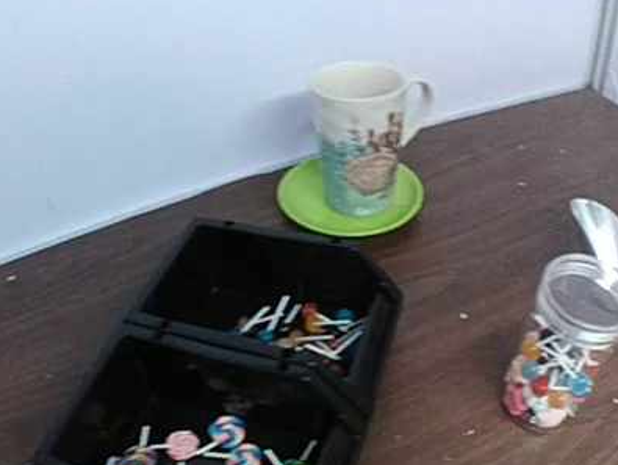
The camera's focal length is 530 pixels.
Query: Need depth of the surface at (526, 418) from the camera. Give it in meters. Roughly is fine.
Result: 0.35 m.
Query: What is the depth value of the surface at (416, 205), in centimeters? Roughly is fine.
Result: 53 cm.
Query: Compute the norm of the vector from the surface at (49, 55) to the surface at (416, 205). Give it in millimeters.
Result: 402 mm.
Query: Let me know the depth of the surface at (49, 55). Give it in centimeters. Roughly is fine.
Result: 46 cm.
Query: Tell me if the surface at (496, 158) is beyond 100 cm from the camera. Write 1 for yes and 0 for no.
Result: 0
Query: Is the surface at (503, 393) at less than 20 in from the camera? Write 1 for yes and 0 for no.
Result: 1
